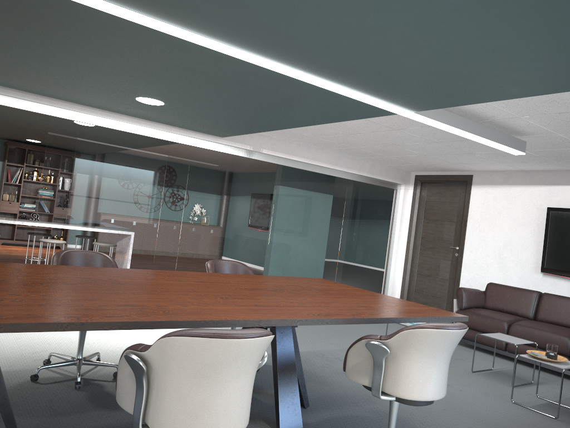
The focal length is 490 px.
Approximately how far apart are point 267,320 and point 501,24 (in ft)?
5.08

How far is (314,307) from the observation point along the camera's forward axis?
2541 millimetres

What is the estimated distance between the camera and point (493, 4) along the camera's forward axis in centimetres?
185

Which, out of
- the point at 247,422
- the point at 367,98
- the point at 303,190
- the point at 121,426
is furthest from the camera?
the point at 303,190

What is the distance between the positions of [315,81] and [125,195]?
309cm

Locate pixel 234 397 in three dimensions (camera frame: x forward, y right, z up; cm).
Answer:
(162, -17, -60)

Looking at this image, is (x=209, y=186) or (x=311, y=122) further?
(x=209, y=186)

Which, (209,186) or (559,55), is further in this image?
(209,186)

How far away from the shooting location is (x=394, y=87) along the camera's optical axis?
3.05m

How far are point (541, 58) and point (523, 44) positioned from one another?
20cm

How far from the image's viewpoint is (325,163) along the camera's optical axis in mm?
6920

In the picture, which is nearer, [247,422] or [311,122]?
[247,422]

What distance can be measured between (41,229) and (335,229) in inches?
155

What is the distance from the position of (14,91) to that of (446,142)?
4338mm

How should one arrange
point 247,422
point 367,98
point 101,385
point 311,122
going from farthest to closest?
point 311,122, point 367,98, point 101,385, point 247,422

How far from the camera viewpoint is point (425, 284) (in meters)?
7.59

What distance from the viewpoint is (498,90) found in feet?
9.32

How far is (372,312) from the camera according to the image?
2.62 m

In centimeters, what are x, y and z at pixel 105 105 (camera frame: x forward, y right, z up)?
(484, -176, 106)

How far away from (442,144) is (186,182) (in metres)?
2.94

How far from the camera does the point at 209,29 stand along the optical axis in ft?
8.16

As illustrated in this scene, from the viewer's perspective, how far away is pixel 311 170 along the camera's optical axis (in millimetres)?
6882

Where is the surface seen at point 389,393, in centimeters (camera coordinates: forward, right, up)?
(226, 48, -82)
